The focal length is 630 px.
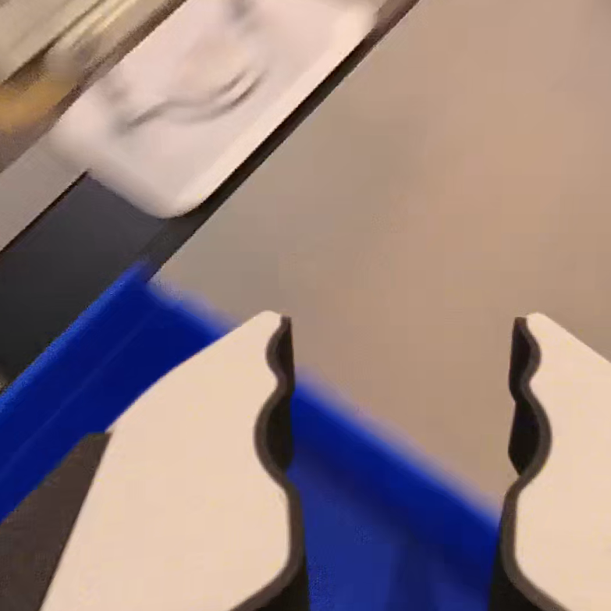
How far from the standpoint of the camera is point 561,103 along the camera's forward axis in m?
0.420

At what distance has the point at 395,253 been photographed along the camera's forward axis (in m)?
0.404

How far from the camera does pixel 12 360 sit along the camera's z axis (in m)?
0.455

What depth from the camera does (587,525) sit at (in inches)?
2.82

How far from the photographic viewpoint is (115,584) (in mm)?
72

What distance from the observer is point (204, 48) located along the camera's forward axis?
53.2cm

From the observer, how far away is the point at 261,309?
1.362ft

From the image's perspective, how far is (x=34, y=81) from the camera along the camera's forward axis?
14.01 inches

